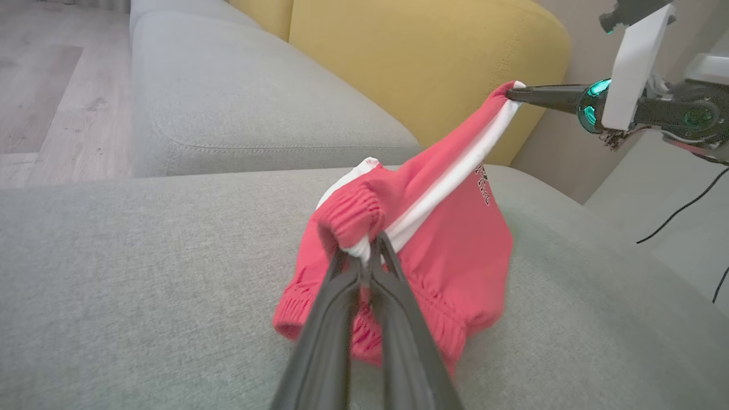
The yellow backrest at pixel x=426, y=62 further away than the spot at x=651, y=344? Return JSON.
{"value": true}
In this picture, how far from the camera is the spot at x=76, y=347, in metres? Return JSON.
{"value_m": 0.129}
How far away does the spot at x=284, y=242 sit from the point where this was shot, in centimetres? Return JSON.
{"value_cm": 22.4}
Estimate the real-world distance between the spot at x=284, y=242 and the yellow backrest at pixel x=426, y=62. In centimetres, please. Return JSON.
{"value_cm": 66.3}
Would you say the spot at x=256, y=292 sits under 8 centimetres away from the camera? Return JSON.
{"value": false}
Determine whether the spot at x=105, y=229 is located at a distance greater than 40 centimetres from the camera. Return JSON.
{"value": false}
